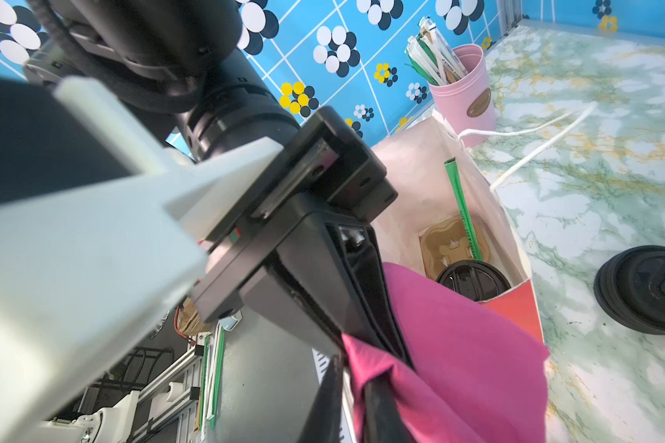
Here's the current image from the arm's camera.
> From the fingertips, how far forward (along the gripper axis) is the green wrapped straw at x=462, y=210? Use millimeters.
259 millimeters or so.
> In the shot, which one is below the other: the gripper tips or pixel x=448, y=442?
Pixel x=448, y=442 appears below the gripper tips in the shot.
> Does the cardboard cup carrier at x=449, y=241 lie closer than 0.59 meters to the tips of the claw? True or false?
true
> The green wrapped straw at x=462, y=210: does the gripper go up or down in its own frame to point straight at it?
For pointing at the green wrapped straw at x=462, y=210, the required vertical shift in gripper coordinates is down.
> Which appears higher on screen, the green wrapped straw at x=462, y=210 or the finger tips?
The green wrapped straw at x=462, y=210 is higher in the photo.
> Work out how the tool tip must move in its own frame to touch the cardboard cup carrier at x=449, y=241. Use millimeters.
Move the gripper 184 millimeters to the right, 156 millimeters down and 345 millimeters forward.
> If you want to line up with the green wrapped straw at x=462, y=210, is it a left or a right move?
Right for the green wrapped straw at x=462, y=210.
